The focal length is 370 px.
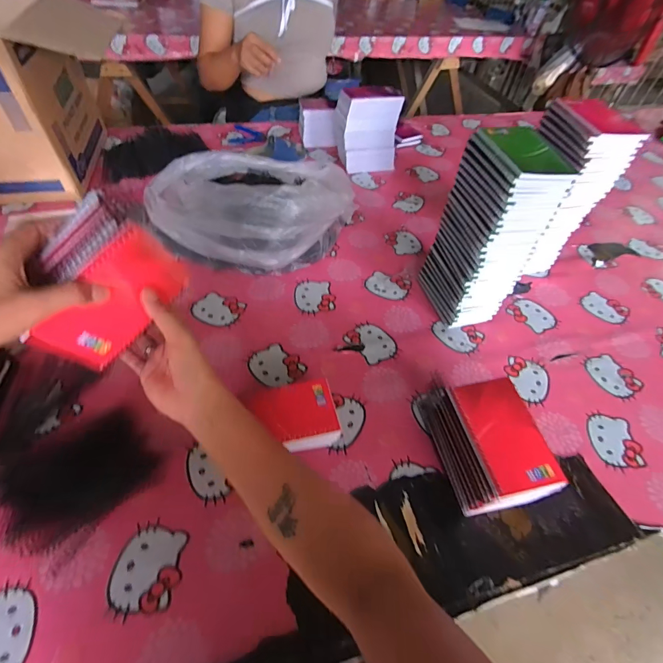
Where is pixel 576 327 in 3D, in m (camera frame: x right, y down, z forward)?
(0.450, -0.007, 0.683)

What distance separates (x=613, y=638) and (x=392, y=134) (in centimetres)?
164.1

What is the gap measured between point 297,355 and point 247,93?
3.141 feet

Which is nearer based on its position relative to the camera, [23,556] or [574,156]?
[23,556]

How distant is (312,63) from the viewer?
1.128 meters

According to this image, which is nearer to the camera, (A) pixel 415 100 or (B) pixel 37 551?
(B) pixel 37 551

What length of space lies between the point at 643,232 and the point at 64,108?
1.369 meters

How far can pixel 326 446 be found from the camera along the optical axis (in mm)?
510

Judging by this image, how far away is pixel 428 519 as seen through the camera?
1.520ft

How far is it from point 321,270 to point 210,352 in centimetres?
27.5

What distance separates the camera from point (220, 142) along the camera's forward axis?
41.36 inches

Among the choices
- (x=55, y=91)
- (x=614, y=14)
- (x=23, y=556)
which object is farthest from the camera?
(x=614, y=14)

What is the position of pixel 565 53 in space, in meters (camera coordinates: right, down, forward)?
(1.164, -1.379, 1.849)

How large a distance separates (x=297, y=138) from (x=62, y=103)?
0.581m

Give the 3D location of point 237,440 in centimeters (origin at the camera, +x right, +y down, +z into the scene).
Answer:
(-9.0, 10.3, 35.4)

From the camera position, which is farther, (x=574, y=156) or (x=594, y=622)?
(x=594, y=622)

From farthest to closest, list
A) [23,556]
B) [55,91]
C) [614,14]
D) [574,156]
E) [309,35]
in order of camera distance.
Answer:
1. [614,14]
2. [309,35]
3. [55,91]
4. [574,156]
5. [23,556]

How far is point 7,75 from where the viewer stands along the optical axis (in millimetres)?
636

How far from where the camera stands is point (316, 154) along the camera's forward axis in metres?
1.040

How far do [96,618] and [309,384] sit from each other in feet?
1.085

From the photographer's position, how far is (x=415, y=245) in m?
0.810

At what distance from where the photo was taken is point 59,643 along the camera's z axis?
36.8 cm

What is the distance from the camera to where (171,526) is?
440 millimetres
